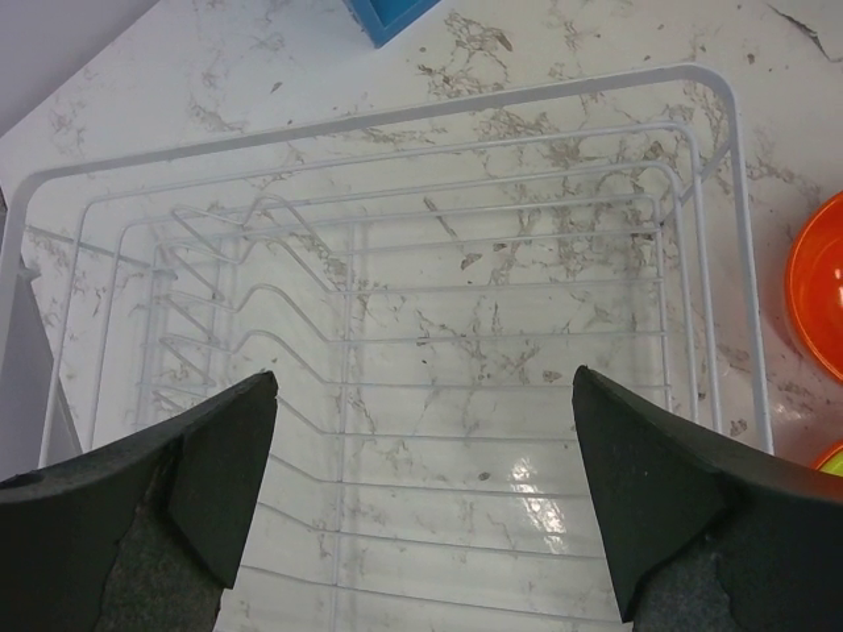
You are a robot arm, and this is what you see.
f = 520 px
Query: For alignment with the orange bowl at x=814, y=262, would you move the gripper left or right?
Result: right
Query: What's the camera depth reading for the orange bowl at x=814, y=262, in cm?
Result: 25 cm
